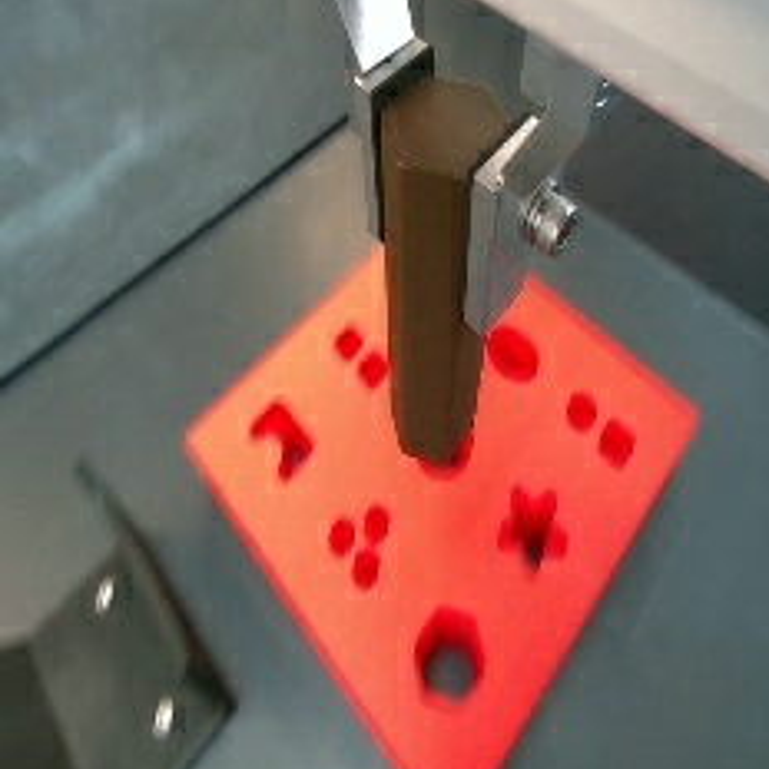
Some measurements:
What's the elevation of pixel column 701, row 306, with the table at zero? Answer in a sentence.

Measured up from the table, pixel column 701, row 306 is at 0.0 centimeters.

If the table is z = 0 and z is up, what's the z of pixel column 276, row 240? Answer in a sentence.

Pixel column 276, row 240 is 0.0 centimeters above the table.

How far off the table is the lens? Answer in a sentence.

The camera is 32.3 centimeters above the table.

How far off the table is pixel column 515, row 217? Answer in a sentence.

Measured up from the table, pixel column 515, row 217 is at 24.3 centimeters.

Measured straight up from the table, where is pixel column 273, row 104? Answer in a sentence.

Measured up from the table, pixel column 273, row 104 is at 3.4 centimeters.

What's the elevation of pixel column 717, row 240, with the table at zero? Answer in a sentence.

Relative to the table, the height of pixel column 717, row 240 is 3.8 centimeters.

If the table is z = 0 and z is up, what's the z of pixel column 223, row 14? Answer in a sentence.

Measured up from the table, pixel column 223, row 14 is at 8.6 centimeters.

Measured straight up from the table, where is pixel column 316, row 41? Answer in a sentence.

Measured up from the table, pixel column 316, row 41 is at 4.9 centimeters.

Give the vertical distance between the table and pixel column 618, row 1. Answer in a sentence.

Relative to the table, the height of pixel column 618, row 1 is 28.9 centimeters.

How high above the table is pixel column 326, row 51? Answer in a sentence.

Measured up from the table, pixel column 326, row 51 is at 4.1 centimeters.

